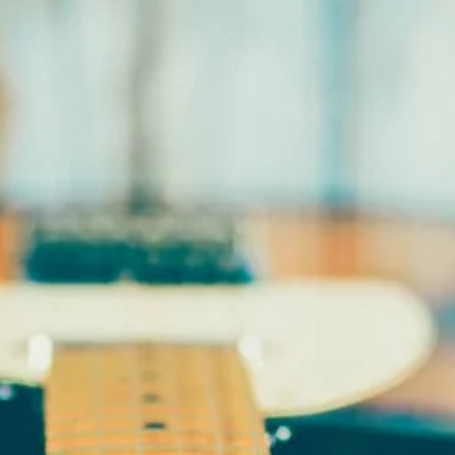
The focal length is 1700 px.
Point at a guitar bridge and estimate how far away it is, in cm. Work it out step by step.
Location: (134, 248)
Edges: (24, 246), (243, 252)
Size in pixels = sqrt((243 - 24)^2 + (252 - 246)^2) = 219 px
True size ≈ 7.7 cm
Depth = focal length * true size / size in pixels = 1700 * 7.7 / 219 = 59.8 cm
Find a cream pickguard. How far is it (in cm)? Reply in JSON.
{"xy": [21, 336], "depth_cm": 50.9}
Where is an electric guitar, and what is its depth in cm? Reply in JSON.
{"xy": [127, 424], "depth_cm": 44.1}
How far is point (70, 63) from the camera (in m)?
0.752
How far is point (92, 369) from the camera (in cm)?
47.9
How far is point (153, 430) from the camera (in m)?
0.439
